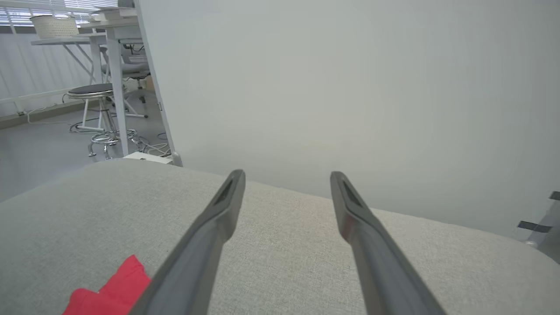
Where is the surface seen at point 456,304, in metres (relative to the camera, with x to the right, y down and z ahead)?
(0.224, 0.185, 0.255)

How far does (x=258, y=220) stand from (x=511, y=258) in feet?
1.379

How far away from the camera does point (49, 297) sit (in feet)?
0.855

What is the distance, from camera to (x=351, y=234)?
79mm

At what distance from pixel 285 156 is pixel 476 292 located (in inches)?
20.35

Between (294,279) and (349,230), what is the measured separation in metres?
0.246

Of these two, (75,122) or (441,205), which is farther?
(75,122)

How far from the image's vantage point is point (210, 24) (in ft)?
1.993

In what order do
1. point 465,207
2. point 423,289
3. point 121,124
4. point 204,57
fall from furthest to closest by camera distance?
point 121,124 → point 204,57 → point 465,207 → point 423,289

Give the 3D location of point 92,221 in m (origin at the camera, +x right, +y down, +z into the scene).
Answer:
(-0.335, 0.117, 0.381)

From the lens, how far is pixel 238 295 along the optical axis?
0.265 m

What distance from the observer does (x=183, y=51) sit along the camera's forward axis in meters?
0.688

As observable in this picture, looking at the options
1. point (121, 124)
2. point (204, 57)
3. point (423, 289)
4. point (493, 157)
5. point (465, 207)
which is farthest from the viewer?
point (121, 124)

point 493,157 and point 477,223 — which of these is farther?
point 477,223

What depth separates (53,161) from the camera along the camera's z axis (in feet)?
4.830

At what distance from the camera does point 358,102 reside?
0.529 meters

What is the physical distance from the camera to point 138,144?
65.62 inches

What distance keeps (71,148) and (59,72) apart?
1624 mm

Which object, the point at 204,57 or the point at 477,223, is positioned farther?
the point at 204,57

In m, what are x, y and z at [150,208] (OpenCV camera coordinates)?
(-0.245, 0.100, 0.410)

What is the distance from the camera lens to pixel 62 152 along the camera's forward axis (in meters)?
1.617

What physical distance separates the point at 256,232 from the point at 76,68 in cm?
367.6
